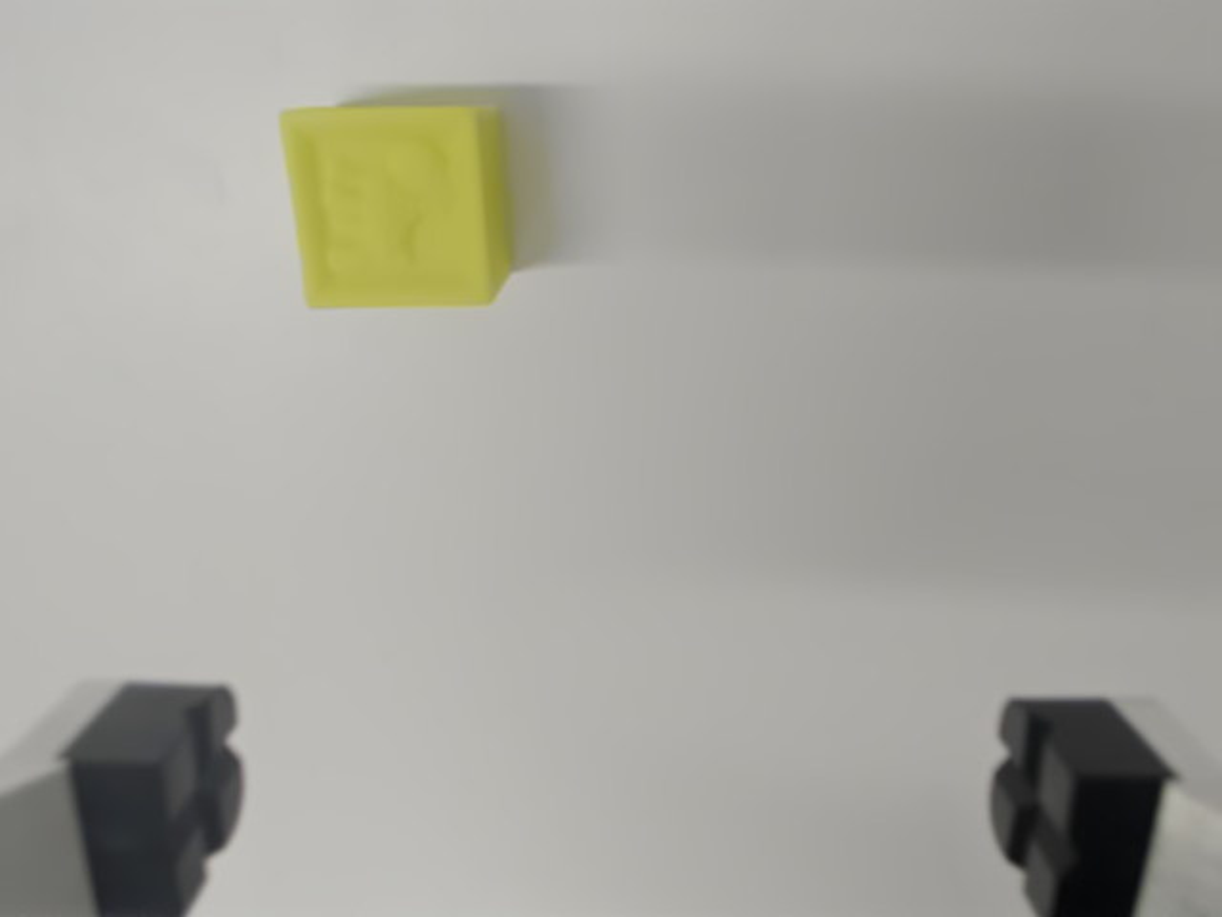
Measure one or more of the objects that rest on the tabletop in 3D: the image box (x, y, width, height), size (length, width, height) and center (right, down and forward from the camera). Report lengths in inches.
1. yellow cube: [281, 107, 231, 201]; [2.2, 2.1, 2.0]; [-2.3, -3.0, 11.6] in

